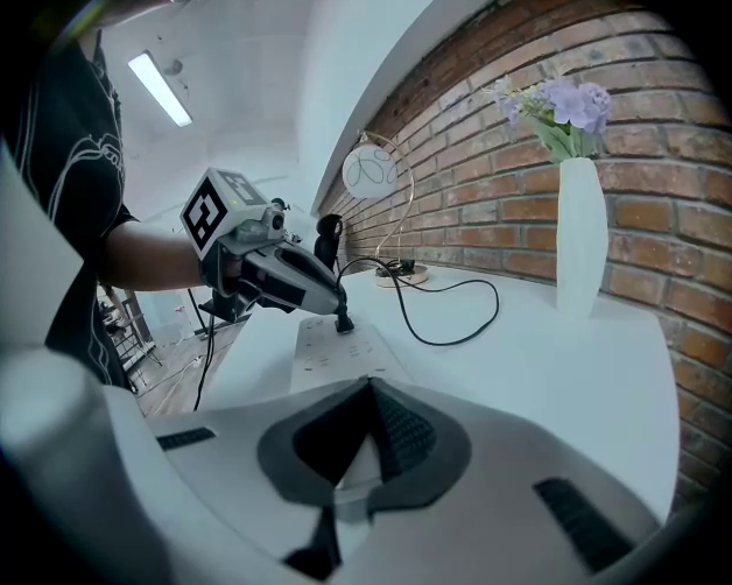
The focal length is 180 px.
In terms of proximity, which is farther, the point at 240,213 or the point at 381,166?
the point at 381,166

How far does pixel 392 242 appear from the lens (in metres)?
0.857

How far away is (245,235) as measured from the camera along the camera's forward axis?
0.152 metres

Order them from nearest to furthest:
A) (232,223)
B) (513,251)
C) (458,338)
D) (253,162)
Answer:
(232,223) < (458,338) < (513,251) < (253,162)

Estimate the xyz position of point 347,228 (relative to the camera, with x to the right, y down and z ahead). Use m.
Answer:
(-0.158, -0.551, 1.477)

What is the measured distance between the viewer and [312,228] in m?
2.642

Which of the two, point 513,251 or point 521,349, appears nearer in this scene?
point 521,349

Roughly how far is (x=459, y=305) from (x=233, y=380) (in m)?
0.355

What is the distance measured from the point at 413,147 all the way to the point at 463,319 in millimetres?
634

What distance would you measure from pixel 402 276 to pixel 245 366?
1.245ft

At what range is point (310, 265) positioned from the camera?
212mm

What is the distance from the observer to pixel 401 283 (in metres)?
0.433

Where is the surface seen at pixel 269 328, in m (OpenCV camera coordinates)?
(-0.195, 0.072, 0.329)

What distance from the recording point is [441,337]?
20.9 centimetres

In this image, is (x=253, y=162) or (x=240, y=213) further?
(x=253, y=162)

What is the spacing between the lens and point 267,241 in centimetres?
18.3

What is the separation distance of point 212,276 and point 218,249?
0.101 ft

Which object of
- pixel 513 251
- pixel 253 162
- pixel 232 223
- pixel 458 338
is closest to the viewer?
pixel 232 223

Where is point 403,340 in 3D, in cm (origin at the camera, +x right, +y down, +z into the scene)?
(4.8, 6.2, 21.7)

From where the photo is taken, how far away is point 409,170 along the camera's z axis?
0.565 metres

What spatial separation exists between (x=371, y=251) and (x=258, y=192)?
3.216 feet

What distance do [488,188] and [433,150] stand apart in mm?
240

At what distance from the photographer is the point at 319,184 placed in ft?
4.661
